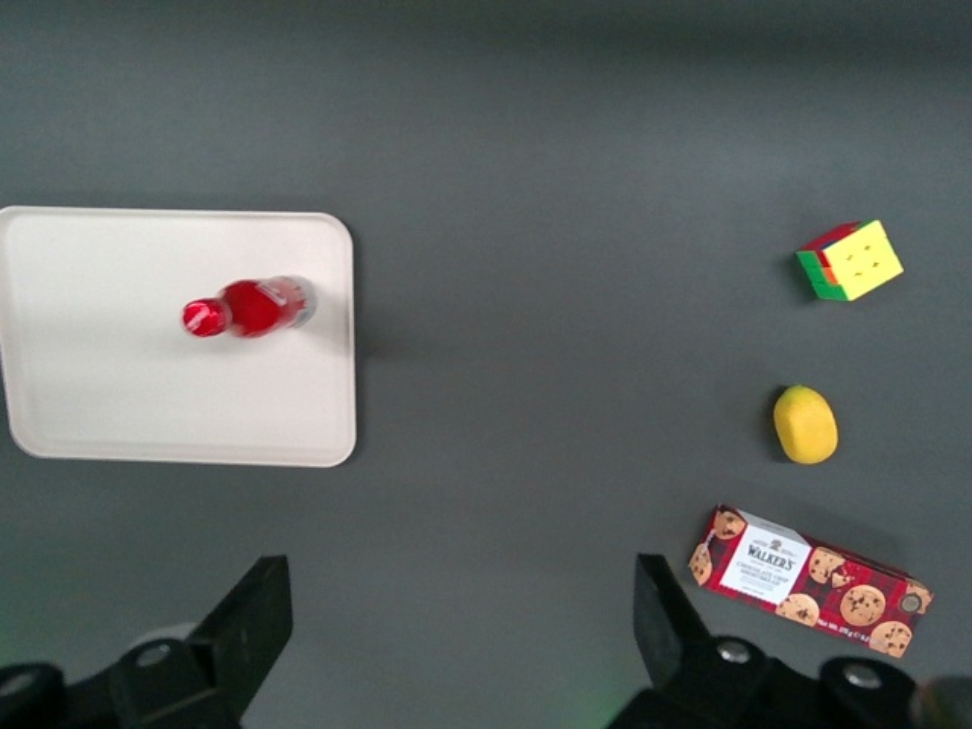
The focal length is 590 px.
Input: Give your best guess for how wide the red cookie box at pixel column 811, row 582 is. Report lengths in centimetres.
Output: 9.1 cm
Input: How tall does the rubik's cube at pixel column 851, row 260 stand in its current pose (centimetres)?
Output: 5.8 cm
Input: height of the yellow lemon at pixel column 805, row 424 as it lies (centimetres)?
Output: 4.9 cm
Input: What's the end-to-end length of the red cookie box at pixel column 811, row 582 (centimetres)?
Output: 24.7 cm
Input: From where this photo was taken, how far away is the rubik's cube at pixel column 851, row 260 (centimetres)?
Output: 54.5 cm
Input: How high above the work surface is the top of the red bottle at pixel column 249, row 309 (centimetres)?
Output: 17.9 cm
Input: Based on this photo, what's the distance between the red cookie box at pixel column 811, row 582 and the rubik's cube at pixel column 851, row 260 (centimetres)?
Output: 33.9 cm
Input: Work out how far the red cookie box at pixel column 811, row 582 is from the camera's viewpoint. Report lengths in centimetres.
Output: 61.9 cm
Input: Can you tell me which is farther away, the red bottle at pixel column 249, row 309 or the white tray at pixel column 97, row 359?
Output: the white tray
